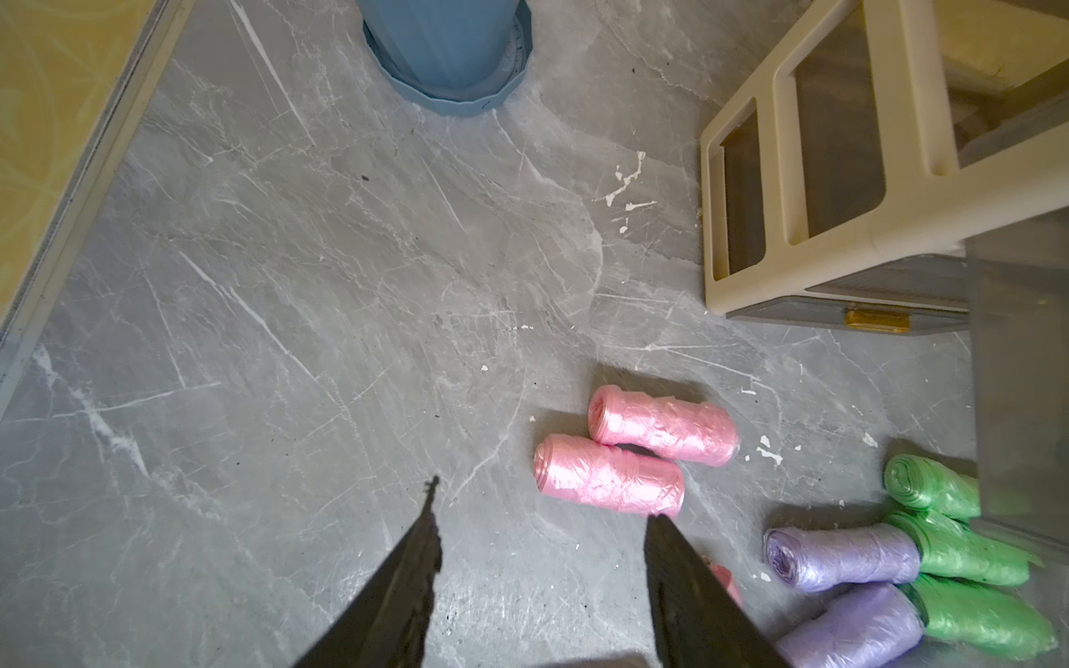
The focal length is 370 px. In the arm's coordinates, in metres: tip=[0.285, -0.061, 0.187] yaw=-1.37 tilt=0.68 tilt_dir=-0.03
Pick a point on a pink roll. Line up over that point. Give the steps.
Pink roll: pixel (592, 474)
Where the gripper would land: (493, 450)
Offset right in the image ~ 0.062 m
Offset up in the image ~ -0.013 m
Image right, in the arm's axes = (cos(yaw), sin(yaw)) = (cos(-1.37), sin(-1.37)) = (0.199, -0.980)
Image up, in the arm's axes = (-sin(yaw), cos(yaw)) = (0.980, 0.199)
Move = offset right * image right + offset up * image up = 0.062 * (0.199, -0.980) + (-0.013) * (0.980, 0.199) = (0.000, -0.063) m
Goal = tip + move = (0.285, -0.061) + (0.000, -0.063) = (0.285, -0.124) m
Distance to move = sqrt(0.000**2 + (-0.063)**2) = 0.063 m
Lined up before moving (within 0.02 m)? 0.063 >= 0.02, so no
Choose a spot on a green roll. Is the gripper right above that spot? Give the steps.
Green roll: pixel (922, 483)
Where the gripper would land: (493, 450)
Offset right in the image ~ 0.329 m
Offset up in the image ~ -0.028 m
Image right, in the arm's axes = (cos(yaw), sin(yaw)) = (cos(-1.37), sin(-1.37)) = (0.199, -0.980)
Image up, in the arm's axes = (-sin(yaw), cos(yaw)) = (0.980, 0.199)
Move = offset right * image right + offset up * image up = 0.329 * (0.199, -0.980) + (-0.028) * (0.980, 0.199) = (0.038, -0.328) m
Goal = tip + move = (0.285, -0.061) + (0.038, -0.328) = (0.323, -0.389) m
Distance to move = sqrt(0.038**2 + (-0.328)**2) = 0.330 m
Lined up (within 0.02 m)? 0.330 >= 0.02, so no
